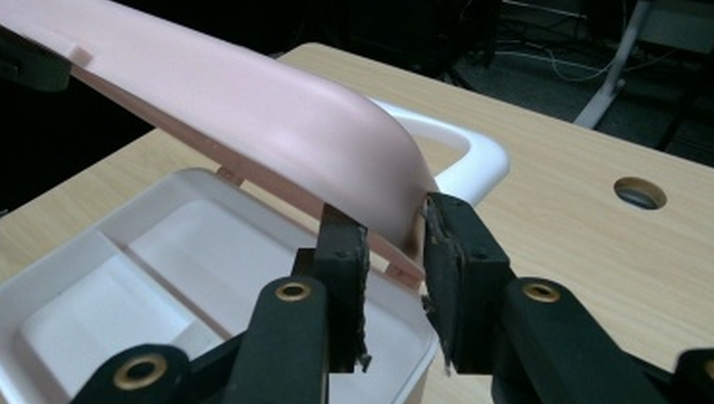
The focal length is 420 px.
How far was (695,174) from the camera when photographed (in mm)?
451

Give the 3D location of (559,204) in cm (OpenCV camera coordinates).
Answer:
(20.8, 0.3, 43.0)

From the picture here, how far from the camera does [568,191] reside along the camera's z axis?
0.443m

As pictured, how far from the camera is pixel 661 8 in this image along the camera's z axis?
1385 millimetres

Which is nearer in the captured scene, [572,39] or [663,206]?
[663,206]

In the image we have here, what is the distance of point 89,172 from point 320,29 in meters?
1.278

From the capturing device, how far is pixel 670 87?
1.690 metres

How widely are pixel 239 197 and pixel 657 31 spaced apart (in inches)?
67.35

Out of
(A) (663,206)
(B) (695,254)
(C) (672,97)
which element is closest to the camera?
(B) (695,254)

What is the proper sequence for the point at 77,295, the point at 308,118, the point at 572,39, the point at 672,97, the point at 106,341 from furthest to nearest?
the point at 572,39
the point at 672,97
the point at 77,295
the point at 106,341
the point at 308,118

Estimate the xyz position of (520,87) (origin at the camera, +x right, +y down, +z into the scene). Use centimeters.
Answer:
(70.2, -49.3, 178.8)

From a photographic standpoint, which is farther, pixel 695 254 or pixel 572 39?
pixel 572 39

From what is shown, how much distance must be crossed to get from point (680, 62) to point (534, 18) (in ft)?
2.350

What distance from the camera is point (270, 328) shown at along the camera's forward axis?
62 mm

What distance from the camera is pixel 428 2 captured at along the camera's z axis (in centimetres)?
151.2

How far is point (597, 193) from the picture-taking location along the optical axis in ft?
1.440

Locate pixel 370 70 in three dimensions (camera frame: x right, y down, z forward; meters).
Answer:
(0.021, -0.204, 0.644)

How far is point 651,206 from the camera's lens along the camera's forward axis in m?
0.442

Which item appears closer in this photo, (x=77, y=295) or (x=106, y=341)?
(x=106, y=341)

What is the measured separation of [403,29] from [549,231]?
140.4 centimetres

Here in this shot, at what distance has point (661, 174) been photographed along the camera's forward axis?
1.490ft

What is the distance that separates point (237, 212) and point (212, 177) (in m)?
0.030

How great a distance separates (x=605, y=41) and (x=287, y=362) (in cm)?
234.8
